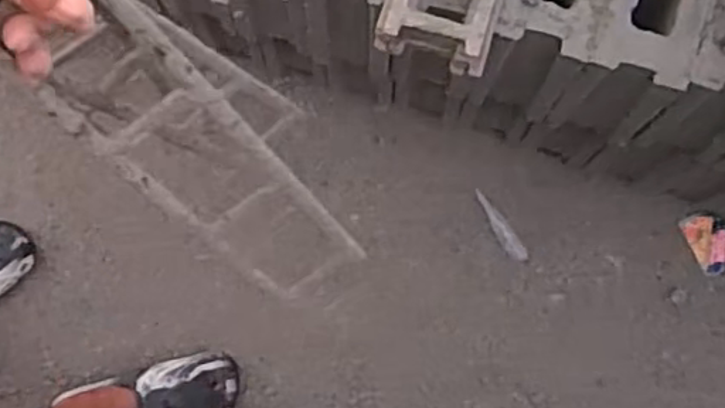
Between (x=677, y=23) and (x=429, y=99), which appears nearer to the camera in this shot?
(x=677, y=23)

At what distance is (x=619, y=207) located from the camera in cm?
122.4

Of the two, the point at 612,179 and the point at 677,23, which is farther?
the point at 612,179

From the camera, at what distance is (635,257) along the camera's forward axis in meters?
1.224

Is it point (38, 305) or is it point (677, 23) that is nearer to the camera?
point (677, 23)

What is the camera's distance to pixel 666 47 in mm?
784

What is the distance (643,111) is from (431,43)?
0.256 metres

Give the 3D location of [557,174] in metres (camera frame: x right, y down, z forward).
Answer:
(0.287, -0.043, 1.216)

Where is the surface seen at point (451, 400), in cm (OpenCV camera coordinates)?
(12.6, 27.9, 117.1)

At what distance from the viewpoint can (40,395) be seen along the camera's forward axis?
46.08 inches

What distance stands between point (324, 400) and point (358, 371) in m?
0.063

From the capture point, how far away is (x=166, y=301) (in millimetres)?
1206

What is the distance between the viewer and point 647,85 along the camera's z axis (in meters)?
0.801

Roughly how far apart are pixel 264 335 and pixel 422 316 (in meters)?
0.230

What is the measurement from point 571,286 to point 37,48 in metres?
0.913

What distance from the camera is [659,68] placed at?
781 millimetres

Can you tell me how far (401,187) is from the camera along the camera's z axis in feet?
4.094

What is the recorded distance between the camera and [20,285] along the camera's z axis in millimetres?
1214

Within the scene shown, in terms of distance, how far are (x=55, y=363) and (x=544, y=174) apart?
765 millimetres

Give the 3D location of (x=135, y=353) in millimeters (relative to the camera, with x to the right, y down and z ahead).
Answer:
(-329, 216, 1187)

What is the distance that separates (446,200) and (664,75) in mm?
499
